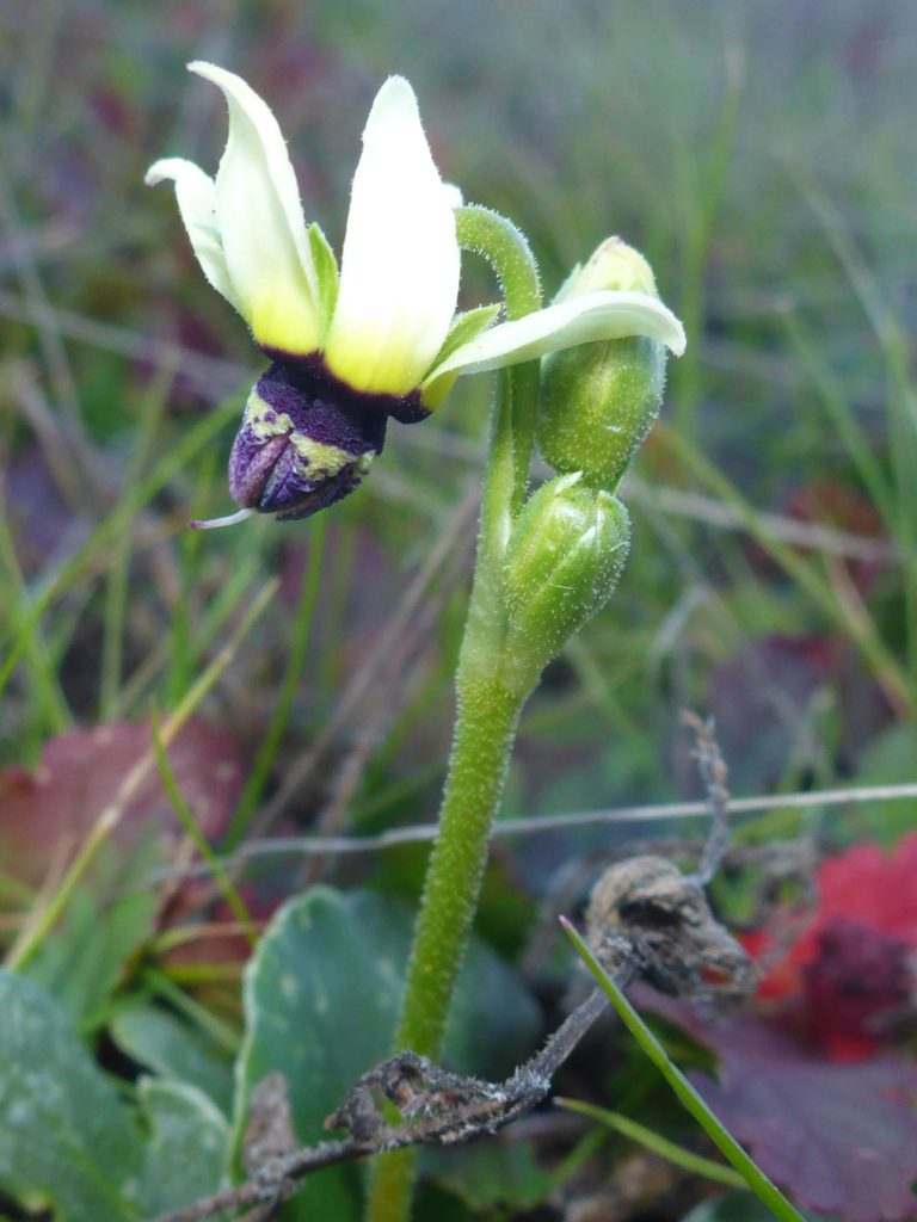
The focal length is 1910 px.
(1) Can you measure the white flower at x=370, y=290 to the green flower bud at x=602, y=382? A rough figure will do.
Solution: 1 cm
